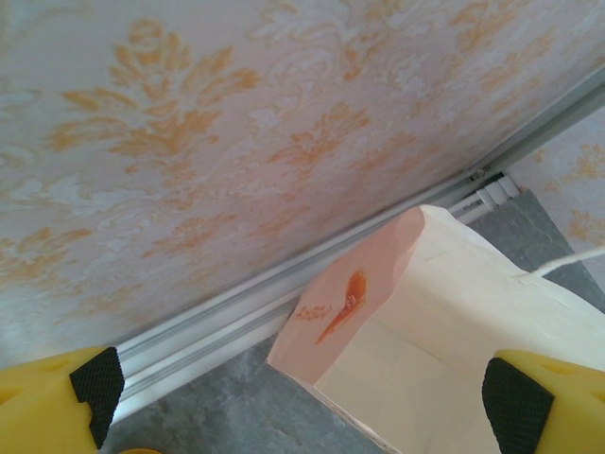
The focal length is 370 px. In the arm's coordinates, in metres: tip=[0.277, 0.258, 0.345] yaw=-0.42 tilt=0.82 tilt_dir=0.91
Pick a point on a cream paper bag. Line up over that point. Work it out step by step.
Cream paper bag: at (391, 336)
Spot straight below the gripper: (231, 360)
Offset right in the image ≈ 0.060 m
Offset up in the image ≈ 0.011 m
Image right, in the arm's axes = (cos(yaw), sin(yaw)) = (cos(-0.42), sin(-0.42)) = (0.913, -0.408)
Image up, in the arm's axes = (-sin(yaw), cos(yaw)) = (0.408, 0.913)
Move = offset right × image right + offset up × image up = 0.060 × (0.913, -0.408) + 0.011 × (0.408, 0.913) = (0.059, -0.014) m
Goal = tip + move = (0.277, 0.258) + (0.059, -0.014) = (0.336, 0.244) m
Distance to move = √(0.059² + (-0.014)²) = 0.061 m
Already lined up (within 0.02 m)? 0.061 ≥ 0.02, so no
